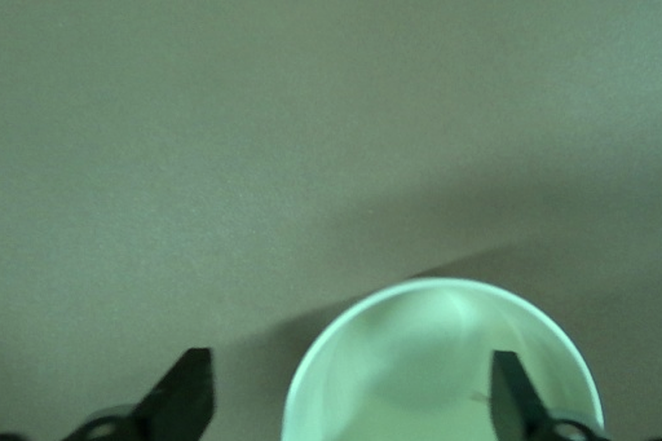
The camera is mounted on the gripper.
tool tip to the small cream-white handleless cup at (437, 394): 2.0 inches
